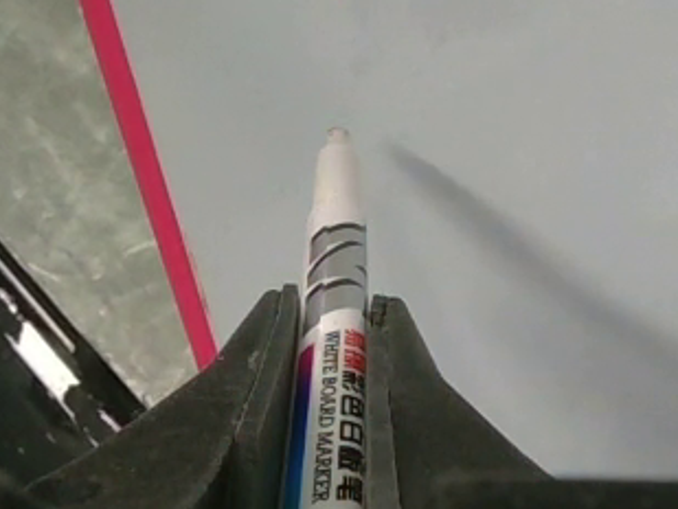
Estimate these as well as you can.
(1) Estimate how far from the lens the spot at pixel column 448, row 402 is.
Solution: Its depth is about 9.7 cm.
(2) Depth-wise, the spot at pixel column 139, row 433 or the spot at pixel column 99, row 86: which comes first?
Solution: That's the spot at pixel column 139, row 433.
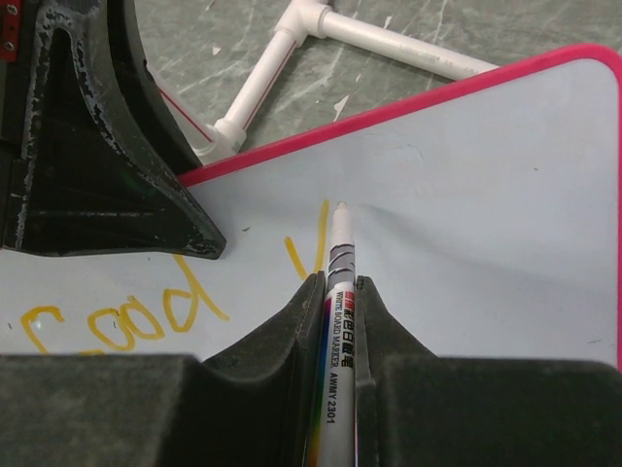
(3) Estimate how far from the lens the spot at pixel column 155, row 123 is.
Solution: Its depth is about 17.8 cm.
(4) Depth-wise, the spot at pixel column 284, row 122 or the spot at pixel column 172, row 244: which comes first?
Solution: That's the spot at pixel column 172, row 244.
